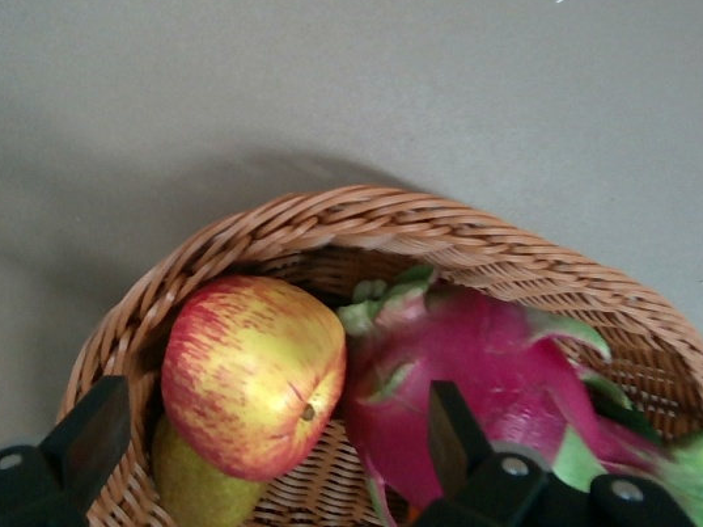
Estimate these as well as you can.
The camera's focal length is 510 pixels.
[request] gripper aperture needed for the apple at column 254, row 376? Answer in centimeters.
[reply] The apple at column 254, row 376: about 6.7cm.
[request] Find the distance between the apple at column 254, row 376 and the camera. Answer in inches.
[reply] Roughly 6.8in from the viewpoint.
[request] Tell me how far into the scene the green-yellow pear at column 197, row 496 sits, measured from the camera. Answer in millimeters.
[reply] That's 220mm.
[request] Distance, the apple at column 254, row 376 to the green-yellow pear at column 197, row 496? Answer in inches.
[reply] Around 3.5in.
